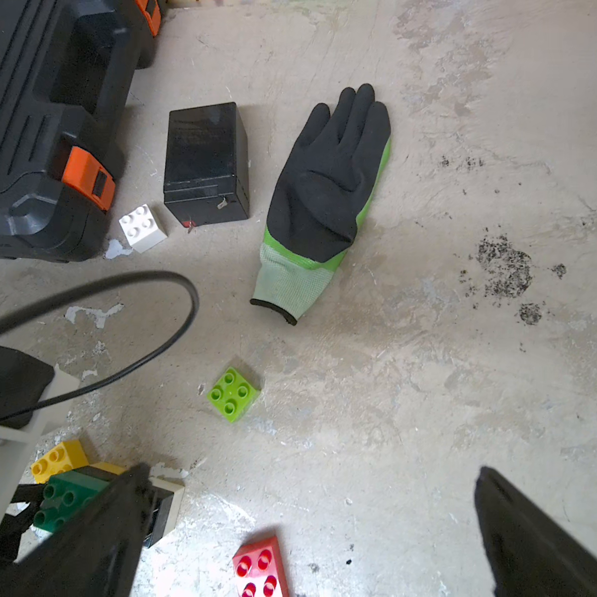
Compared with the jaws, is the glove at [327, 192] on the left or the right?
right
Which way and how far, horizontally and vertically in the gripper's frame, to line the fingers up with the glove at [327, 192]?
0.7 inches right, 1.1 inches up
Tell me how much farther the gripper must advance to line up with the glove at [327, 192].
10.4 inches
